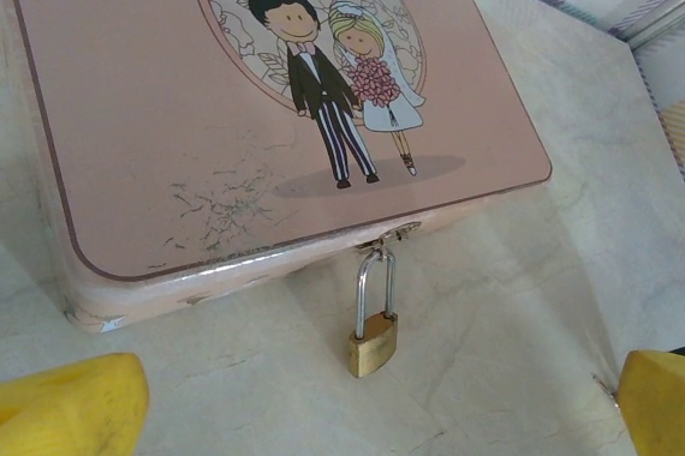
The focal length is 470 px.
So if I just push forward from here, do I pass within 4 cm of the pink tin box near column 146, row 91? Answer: No
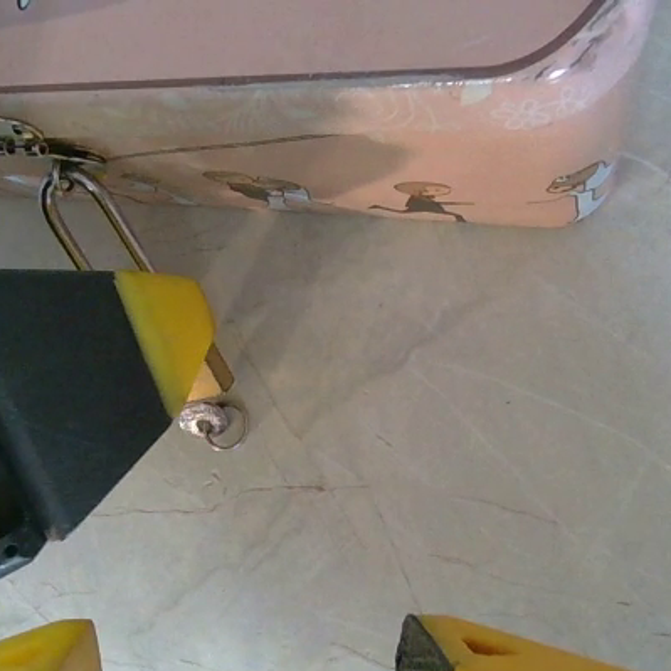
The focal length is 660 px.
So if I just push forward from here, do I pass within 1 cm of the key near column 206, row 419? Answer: No
